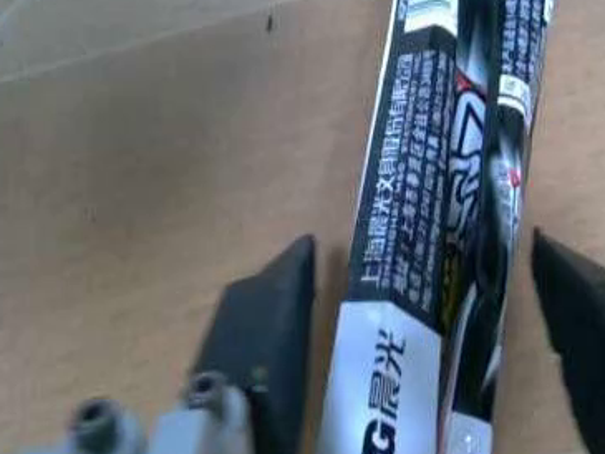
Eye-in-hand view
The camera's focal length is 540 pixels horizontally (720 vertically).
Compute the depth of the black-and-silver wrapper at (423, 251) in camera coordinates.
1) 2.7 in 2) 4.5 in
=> 2
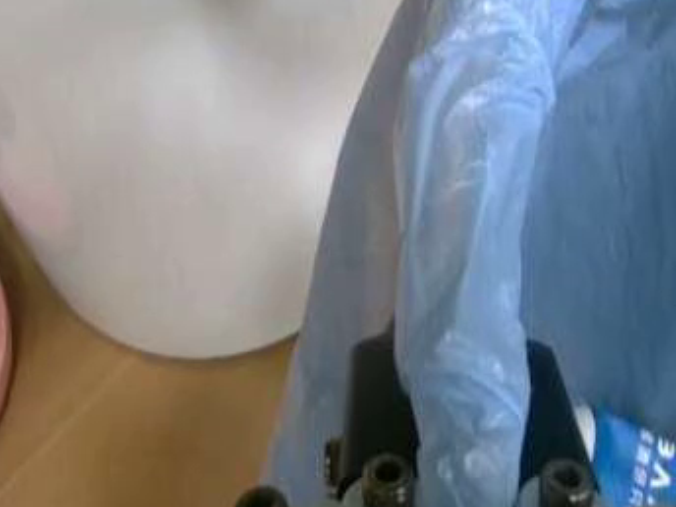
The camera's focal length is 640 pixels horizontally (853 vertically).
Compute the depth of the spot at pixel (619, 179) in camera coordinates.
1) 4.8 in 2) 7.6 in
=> 2
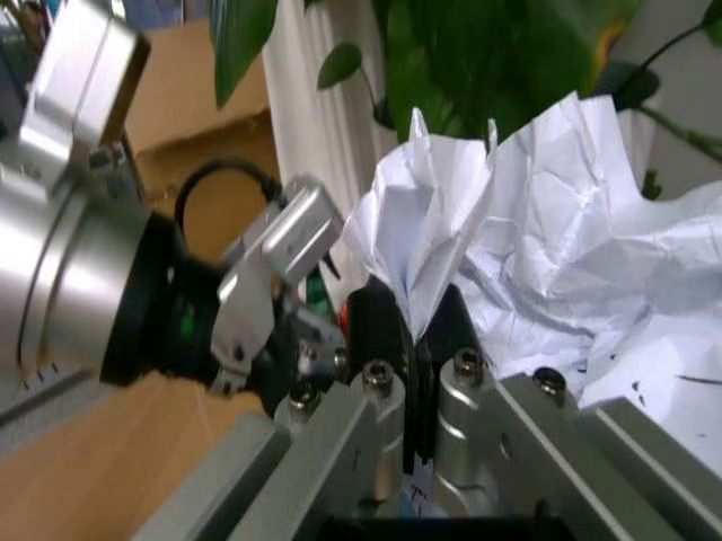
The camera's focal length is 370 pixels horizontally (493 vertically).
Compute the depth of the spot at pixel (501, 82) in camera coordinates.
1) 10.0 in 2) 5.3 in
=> 1
